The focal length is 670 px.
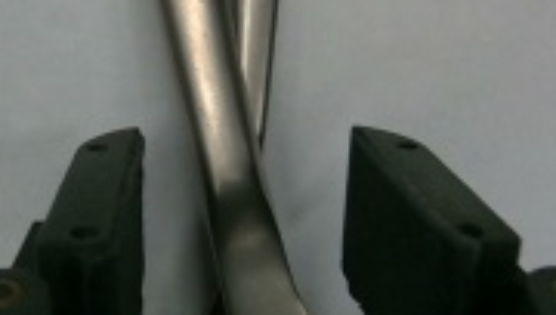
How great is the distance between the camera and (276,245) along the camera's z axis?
0.11m

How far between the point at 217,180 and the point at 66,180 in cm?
3.3

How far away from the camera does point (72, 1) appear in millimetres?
112

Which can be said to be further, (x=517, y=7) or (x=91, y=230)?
(x=517, y=7)

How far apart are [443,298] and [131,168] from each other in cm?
4.0

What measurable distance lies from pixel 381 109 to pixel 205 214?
41 mm

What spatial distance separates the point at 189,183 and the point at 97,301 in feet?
0.17

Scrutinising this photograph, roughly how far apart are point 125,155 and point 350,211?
3.4 centimetres

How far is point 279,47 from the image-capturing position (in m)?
0.12

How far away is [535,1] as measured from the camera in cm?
13.9

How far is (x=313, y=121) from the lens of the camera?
4.91 inches

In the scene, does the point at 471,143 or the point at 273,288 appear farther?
the point at 471,143

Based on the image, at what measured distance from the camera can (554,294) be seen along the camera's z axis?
7.1cm

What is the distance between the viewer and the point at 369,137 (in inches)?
3.78

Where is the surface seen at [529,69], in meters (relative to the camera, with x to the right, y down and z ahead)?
(0.049, -0.017, 0.139)

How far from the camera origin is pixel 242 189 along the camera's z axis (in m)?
0.11

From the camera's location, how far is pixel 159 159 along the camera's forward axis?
0.382ft

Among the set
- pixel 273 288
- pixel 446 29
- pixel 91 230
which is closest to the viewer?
pixel 91 230

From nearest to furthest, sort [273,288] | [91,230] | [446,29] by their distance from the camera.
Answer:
[91,230], [273,288], [446,29]

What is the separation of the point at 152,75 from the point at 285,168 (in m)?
0.03

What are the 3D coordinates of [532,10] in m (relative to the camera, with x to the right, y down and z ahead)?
(0.050, -0.029, 0.139)

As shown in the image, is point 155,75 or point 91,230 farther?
point 155,75

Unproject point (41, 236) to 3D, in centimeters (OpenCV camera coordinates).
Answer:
(-2.5, 0.8, 6.8)
